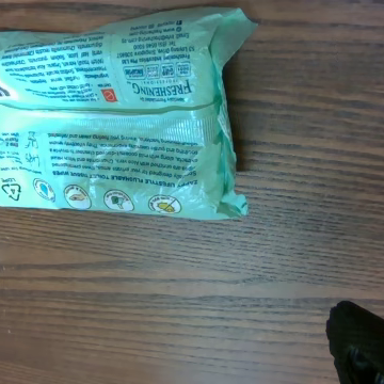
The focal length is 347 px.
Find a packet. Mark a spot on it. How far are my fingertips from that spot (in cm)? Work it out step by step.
Where the fingertips would meet: at (163, 317), depth ≈ 9.5 cm
Packet: at (102, 117), depth ≈ 12.5 cm
Forward = object depth - fingertip depth = 12.5 - 9.5 = 3.0 cm
Right of the fingertips ≈ -2.2 cm
Down from the fingertips ≈ -6.1 cm
Total distance = √(forward² + right² + down²) = √(3.0² + (-2.2)² + (-6.1)²) = 7.1 cm
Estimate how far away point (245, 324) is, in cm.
19.2
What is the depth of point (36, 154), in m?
0.139
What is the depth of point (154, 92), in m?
0.110
